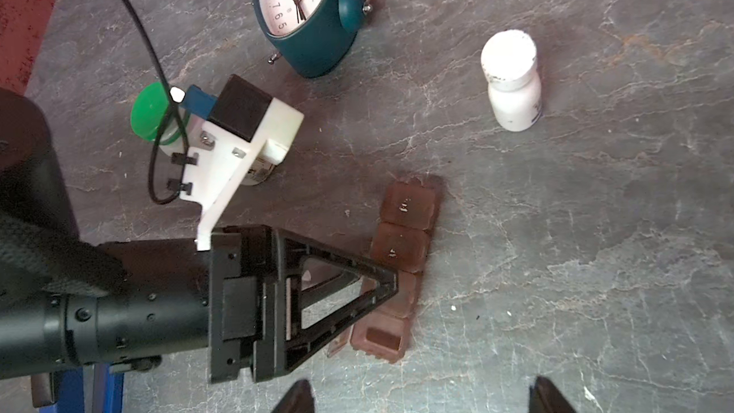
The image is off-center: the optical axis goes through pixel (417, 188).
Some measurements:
The camera defines the axes x right, y down, z forward. What's the position of the small white bottle relative to it in millimeters?
[54, -63, 220]
I need the 3D location of the green lid in the camera's coordinate frame (x right, y down, z forward). What is it in millimeters?
[-183, -54, 265]
Express the blue-green clock's location in a fingertip-centered frame whose axes match the camera (x right, y down, z forward). Units: millimeters.
[-87, -192, 227]
